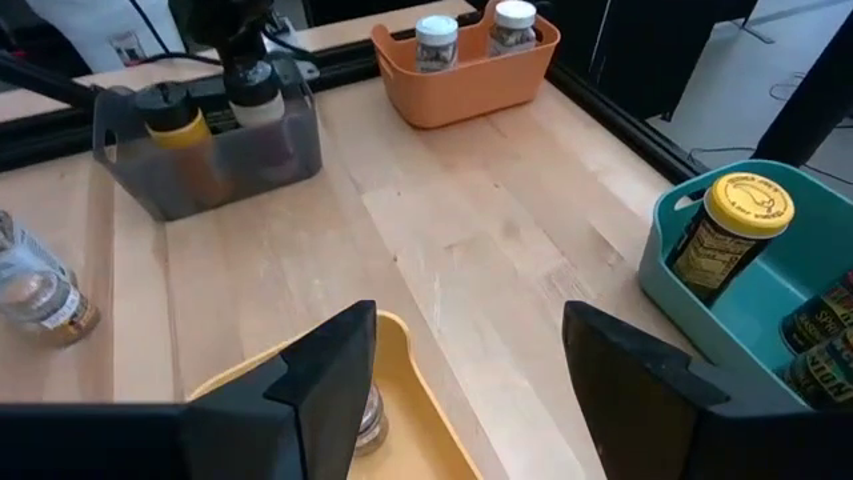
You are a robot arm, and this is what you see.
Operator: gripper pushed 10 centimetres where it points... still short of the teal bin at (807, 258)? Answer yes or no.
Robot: Yes
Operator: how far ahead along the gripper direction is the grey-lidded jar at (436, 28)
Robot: 40.2 centimetres
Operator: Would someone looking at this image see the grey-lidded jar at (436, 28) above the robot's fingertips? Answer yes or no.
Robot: Yes
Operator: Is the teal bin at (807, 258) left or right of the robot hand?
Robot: Right
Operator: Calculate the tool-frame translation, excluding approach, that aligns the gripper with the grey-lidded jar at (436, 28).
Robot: 0.4 centimetres left, then 10.6 centimetres up
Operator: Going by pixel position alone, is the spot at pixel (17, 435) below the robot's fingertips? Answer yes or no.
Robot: Yes
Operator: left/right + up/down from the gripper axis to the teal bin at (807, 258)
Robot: 29.7 centimetres right, then 7.9 centimetres down
